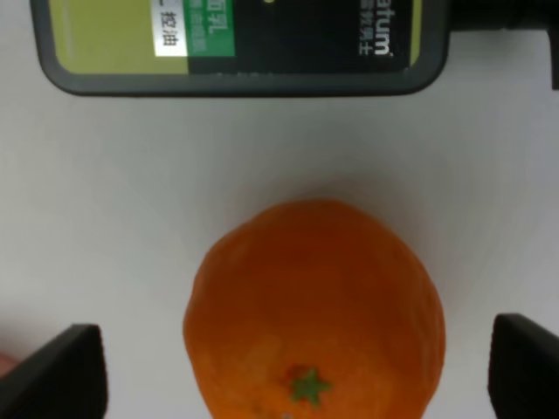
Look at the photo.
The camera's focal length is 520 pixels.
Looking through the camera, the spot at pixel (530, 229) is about 18.4 cm away.
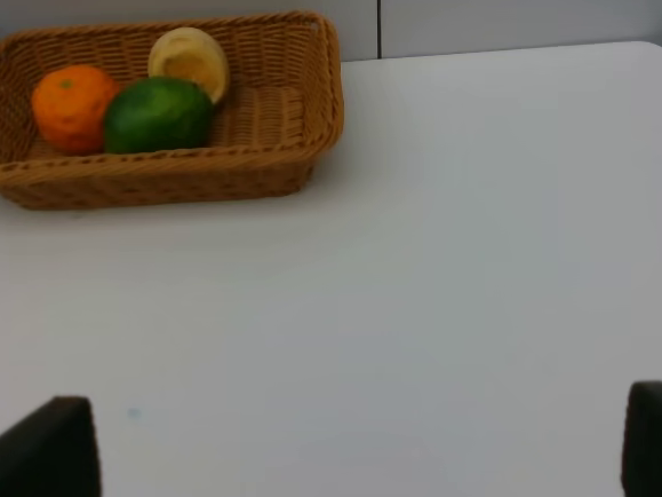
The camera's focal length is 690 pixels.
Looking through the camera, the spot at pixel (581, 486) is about 37.1 cm away.
